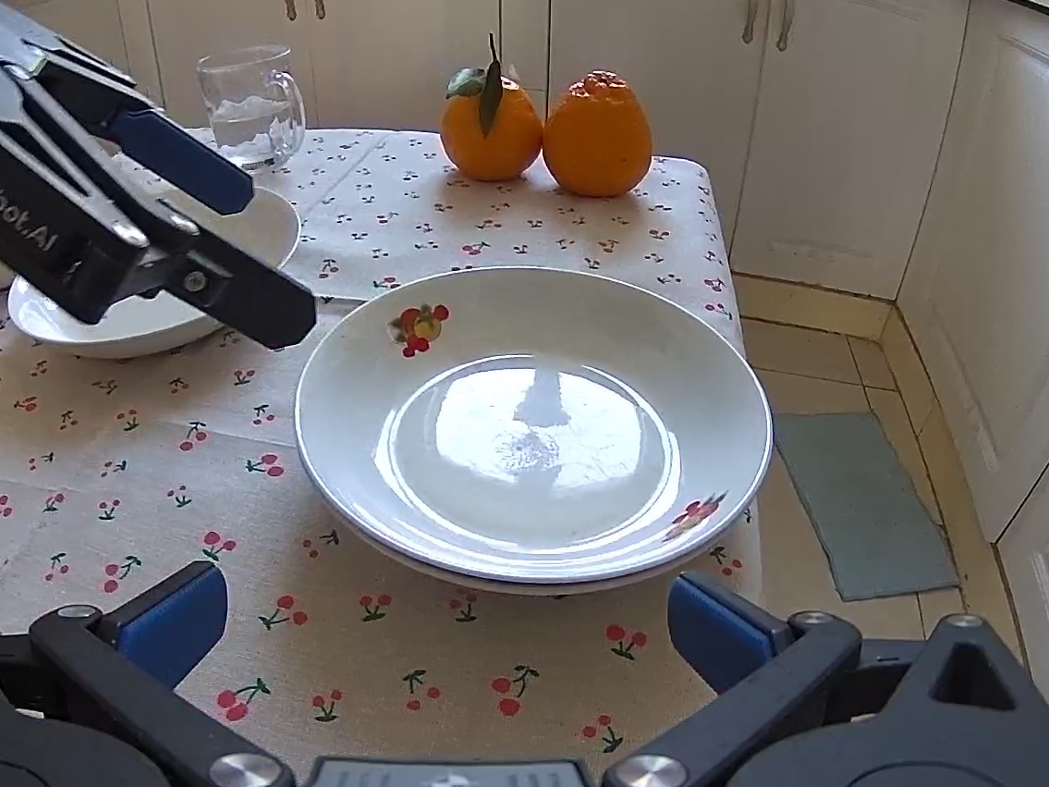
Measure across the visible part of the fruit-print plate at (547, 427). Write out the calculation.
True span ≈ 17.1 cm
Edge pixels: (296, 402), (770, 455)
Apparent span = sqrt((770 - 296)^2 + (455 - 402)^2) = 477 px
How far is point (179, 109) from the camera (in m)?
1.304
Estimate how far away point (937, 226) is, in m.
0.989
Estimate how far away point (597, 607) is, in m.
0.224
